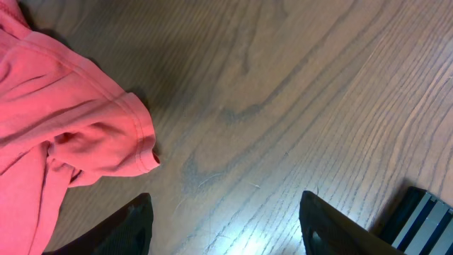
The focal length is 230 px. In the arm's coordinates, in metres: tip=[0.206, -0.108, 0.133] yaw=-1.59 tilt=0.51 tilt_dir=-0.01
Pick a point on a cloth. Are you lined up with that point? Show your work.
Cloth: pixel (78, 130)
Spot straight below the gripper: (225, 171)
Error right in the picture ~ -0.145 m
Error up in the picture ~ 0.040 m
Picture right, in the arm's axes = (cos(yaw), sin(yaw)) = (cos(-1.59), sin(-1.59)) = (-0.019, -1.000)
Picture up, in the arm's axes = (-sin(yaw), cos(yaw)) = (1.000, -0.019)
Move = error right * picture right + error up * picture up = -0.145 * (-0.019, -1.000) + 0.040 * (1.000, -0.019) = (0.043, 0.144) m
Goal = tip + move = (0.206, -0.108) + (0.043, 0.144) = (0.249, 0.036) m
Distance to move = sqrt(0.043**2 + 0.144**2) = 0.150 m
Lined up (within 0.02 m)? 0.150 >= 0.02, so no
